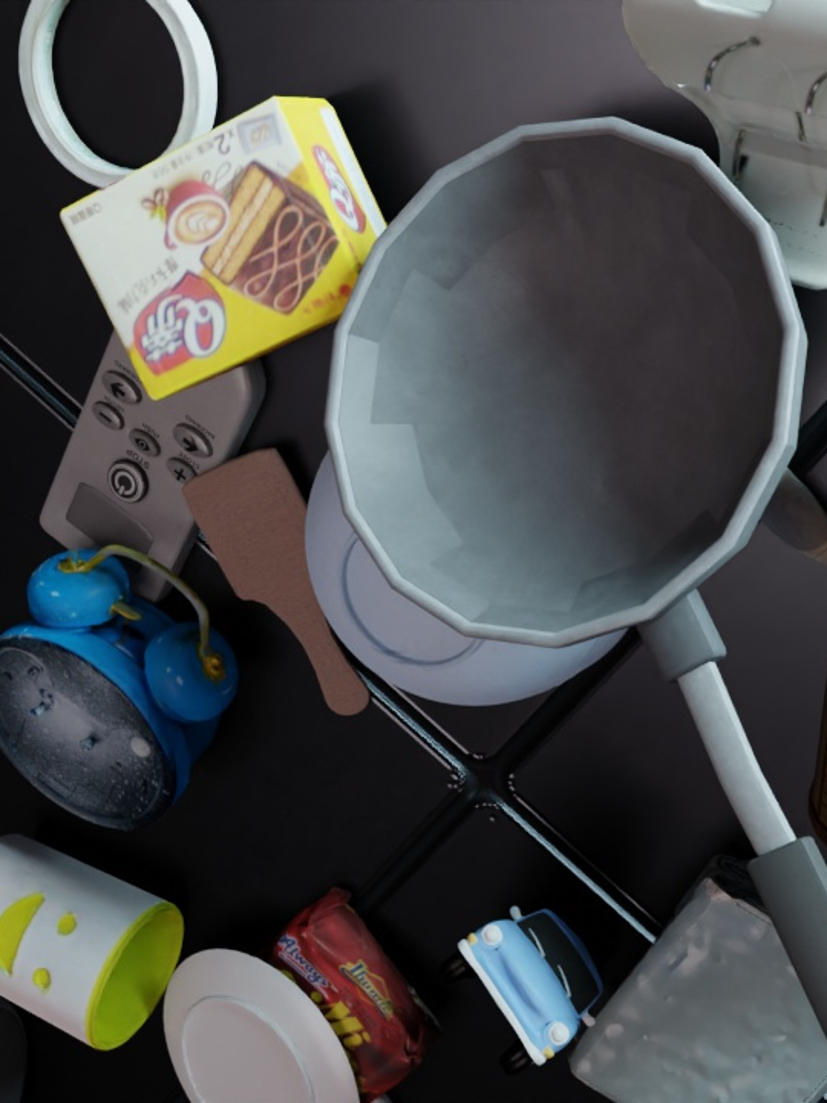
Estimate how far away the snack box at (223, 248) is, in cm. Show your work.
Opposite edges: (102, 305), (365, 176)
Real size parallel to the image plane ~ 11.7 cm
Size in the image = sqrt((365 - 102)**2 + (305 - 176)**2) = 293 px
Focal length ~ 1410 px
Distance from the camera = focal length * real size / size in the image = 1410 * 11.7 / 293 = 56.3 cm
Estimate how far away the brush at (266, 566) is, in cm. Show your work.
Opposite edges: (229, 460), (356, 715)
Real size parallel to the image plane ~ 13.2 cm
Size in the image = sqrt((356 - 229)**2 + (715 - 460)**2) = 285 px
Distance from the camera = focal length * real size / size in the image = 1410 * 13.2 / 285 = 65.3 cm
